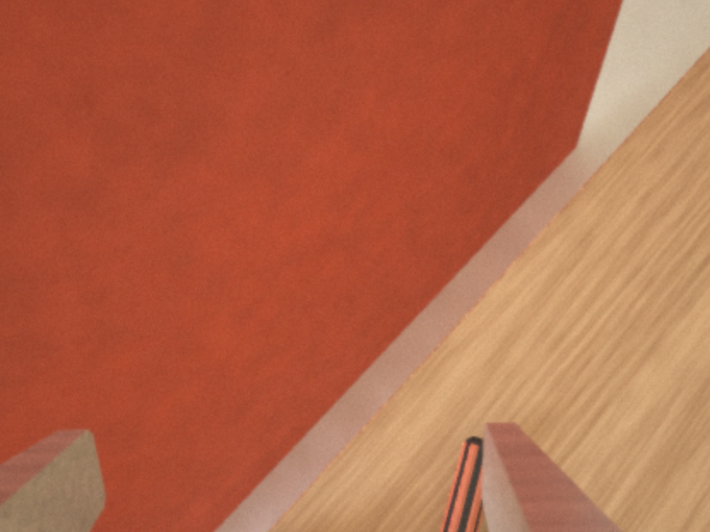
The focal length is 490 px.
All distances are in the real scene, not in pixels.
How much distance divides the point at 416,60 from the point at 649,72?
4.213 ft

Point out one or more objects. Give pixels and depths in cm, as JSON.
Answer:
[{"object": "screwdriver", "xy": [462, 508], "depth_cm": 27.5}]

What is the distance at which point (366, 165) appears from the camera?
689mm

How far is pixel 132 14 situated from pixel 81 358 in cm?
35.8

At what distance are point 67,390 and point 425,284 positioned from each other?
820mm

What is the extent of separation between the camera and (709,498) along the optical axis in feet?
0.874

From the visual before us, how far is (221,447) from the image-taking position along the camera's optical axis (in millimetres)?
940

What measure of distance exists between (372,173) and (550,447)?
0.495m

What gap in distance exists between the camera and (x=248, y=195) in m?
0.559

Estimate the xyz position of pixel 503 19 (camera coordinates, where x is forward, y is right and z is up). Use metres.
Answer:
(0.702, 0.223, 0.370)

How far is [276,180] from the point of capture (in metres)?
0.575

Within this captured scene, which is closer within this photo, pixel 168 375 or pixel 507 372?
pixel 507 372

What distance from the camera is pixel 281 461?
125.3 centimetres

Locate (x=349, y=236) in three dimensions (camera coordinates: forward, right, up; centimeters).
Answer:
(78.5, -0.8, 4.7)

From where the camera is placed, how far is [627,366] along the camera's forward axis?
30.2cm

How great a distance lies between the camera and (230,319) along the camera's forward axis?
69.0 centimetres
